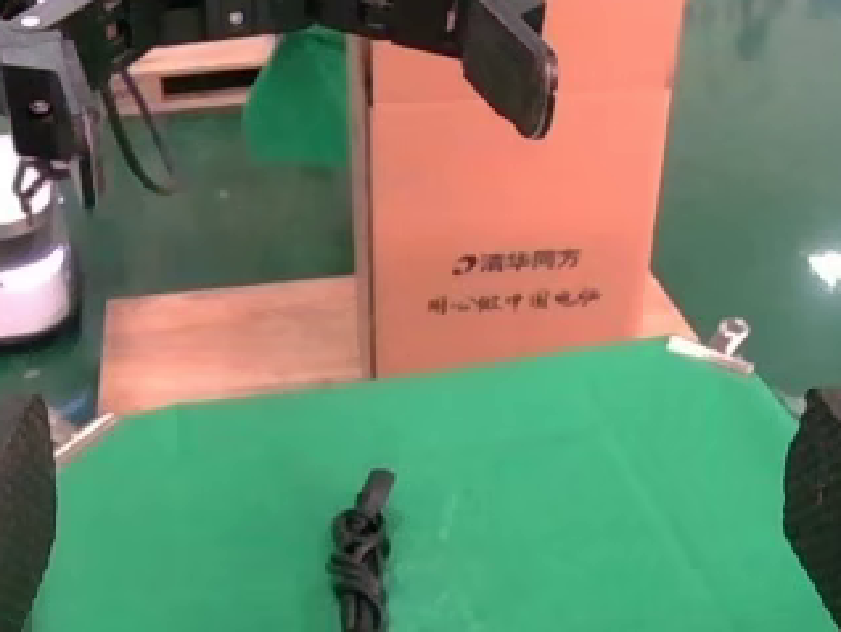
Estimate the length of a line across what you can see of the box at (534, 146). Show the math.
Actual span ≈ 42.6 cm
Endpoints: (358, 155), (664, 141)
Span in pixels = √((664 − 358)² + (155 − 141)²) = 306 px
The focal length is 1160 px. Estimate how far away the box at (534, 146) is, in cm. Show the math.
Depth = focal length × actual span ÷ span in pixels = 1160 × 42.6 ÷ 306 = 161.5 cm
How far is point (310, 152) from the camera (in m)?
3.11
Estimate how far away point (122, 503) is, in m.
0.88
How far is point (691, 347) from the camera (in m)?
1.03
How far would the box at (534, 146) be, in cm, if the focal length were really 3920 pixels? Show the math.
Depth = focal length × actual span ÷ span in pixels = 3920 × 42.6 ÷ 306 = 545.7 cm
